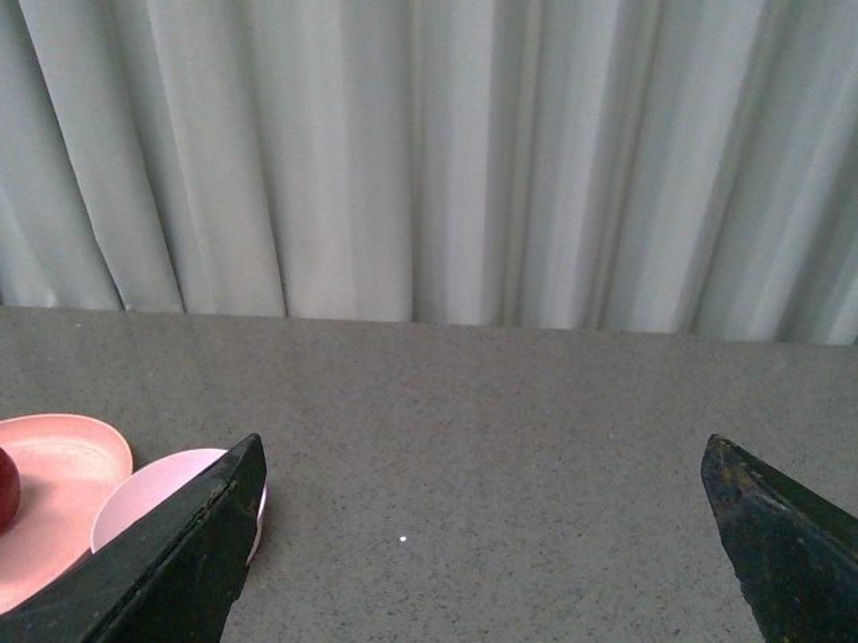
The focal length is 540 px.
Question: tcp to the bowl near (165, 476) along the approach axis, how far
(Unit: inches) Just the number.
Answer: 9.4

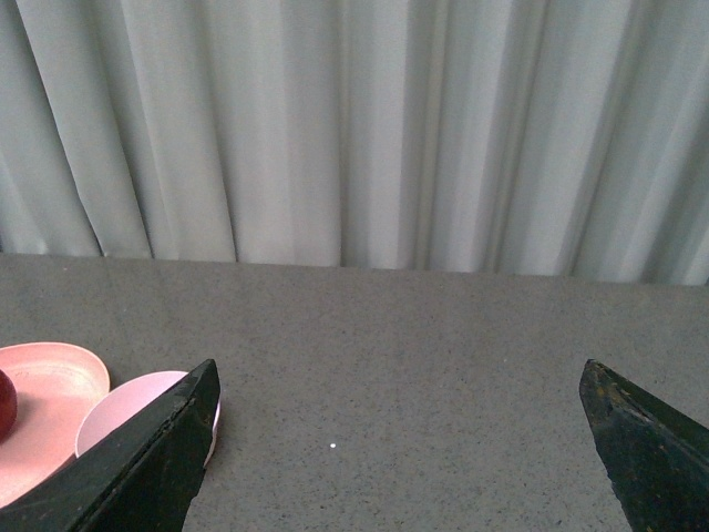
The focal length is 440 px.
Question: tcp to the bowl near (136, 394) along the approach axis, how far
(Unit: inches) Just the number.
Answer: 9.4

